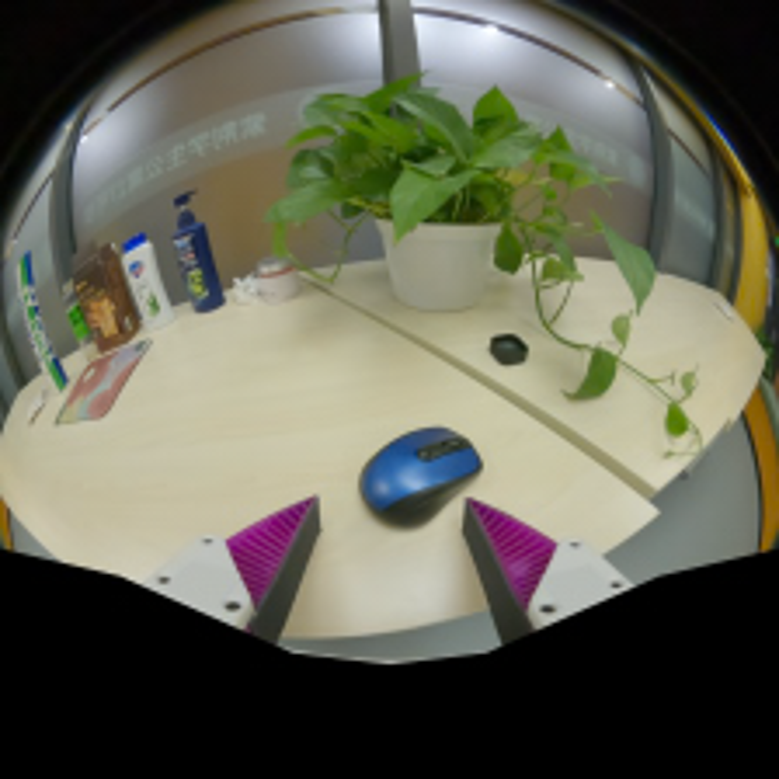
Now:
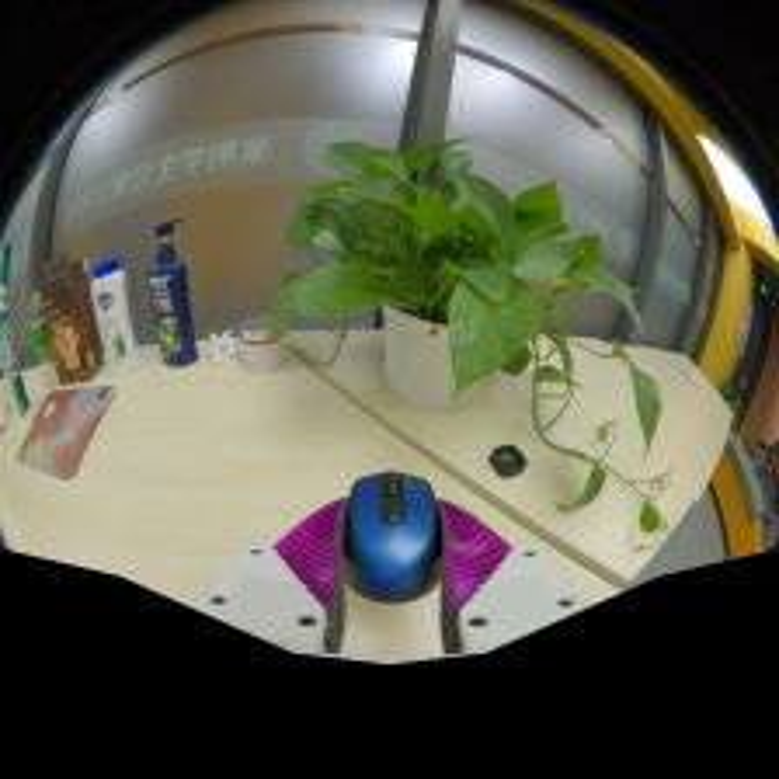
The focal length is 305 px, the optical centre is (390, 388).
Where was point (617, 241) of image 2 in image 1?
[627, 166]
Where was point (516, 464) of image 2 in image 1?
[517, 351]
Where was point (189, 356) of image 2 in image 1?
[217, 301]
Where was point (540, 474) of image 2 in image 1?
[545, 364]
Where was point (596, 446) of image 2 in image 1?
[613, 345]
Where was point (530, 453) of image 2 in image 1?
[534, 344]
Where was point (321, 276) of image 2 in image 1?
[302, 193]
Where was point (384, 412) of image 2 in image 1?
[388, 316]
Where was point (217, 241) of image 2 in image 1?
[234, 205]
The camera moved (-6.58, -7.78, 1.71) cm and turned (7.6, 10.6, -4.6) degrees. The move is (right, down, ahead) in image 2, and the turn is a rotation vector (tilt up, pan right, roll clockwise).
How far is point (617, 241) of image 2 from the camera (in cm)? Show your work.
Match in image 1: (627, 166)
Lens distortion: too large to triangulate
Depth: about 72.2 cm
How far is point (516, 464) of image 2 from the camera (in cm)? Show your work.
Match in image 1: (517, 351)
Lens distortion: too large to triangulate
Depth: about 32.5 cm
